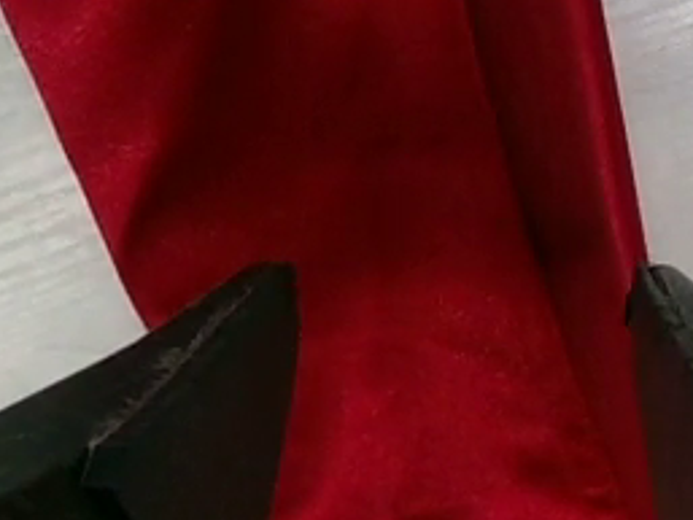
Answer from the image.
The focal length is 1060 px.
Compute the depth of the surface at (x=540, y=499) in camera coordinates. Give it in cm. roughly 21.4 centimetres
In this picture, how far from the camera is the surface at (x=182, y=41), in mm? roughly 167 millimetres
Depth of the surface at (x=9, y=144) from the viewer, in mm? roughly 186 millimetres
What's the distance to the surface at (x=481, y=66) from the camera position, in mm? roughly 169 millimetres
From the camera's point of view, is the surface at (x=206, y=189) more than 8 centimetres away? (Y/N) Y
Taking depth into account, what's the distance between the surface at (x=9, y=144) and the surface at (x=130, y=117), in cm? roughly 2.6 centimetres
